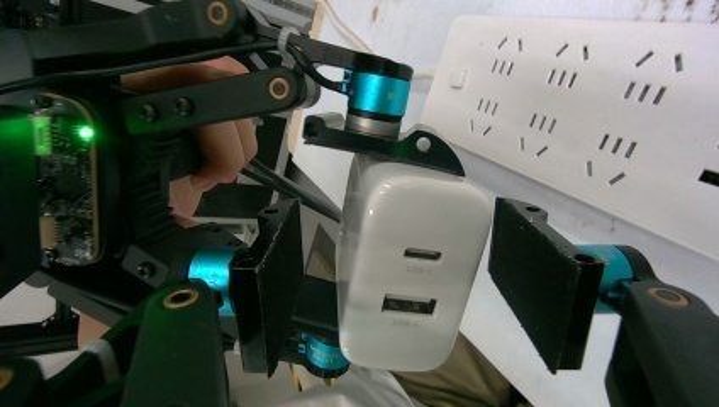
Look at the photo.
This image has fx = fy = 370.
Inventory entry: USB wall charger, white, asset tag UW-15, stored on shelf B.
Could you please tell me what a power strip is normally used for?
A power strip is normally used to plug several electrical devices into a single wall outlet.
Which is further off, the surface at (50, 256) or the surface at (648, 92)?
The surface at (648, 92).
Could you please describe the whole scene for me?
A white charger with two USB ports is held up among black gripper parts with shiny blue joints. A white power strip lies on a pale surface at the upper right. A hand and a circuit board with a lit indicator can be seen on the left.
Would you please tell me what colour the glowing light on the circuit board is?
The glowing light on the circuit board is green.
The charger at (416, 272) or the power strip at (594, 94): which one is farther away from the camera?
The power strip.
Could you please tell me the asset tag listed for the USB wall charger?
Asset tag UW-15
